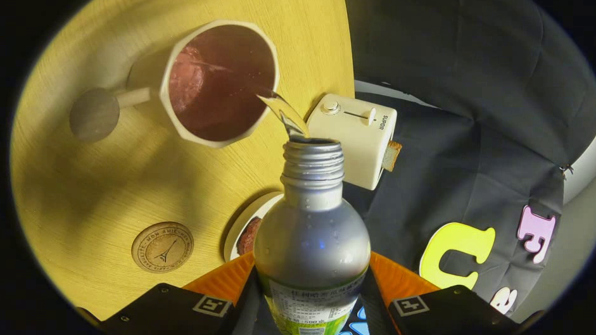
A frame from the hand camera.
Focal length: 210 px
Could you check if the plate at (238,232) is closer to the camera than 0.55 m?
yes
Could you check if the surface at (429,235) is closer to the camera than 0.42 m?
no
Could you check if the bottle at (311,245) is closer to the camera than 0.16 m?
yes
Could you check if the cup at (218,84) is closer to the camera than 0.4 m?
yes
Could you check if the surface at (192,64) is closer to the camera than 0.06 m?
no
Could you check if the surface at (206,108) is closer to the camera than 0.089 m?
no
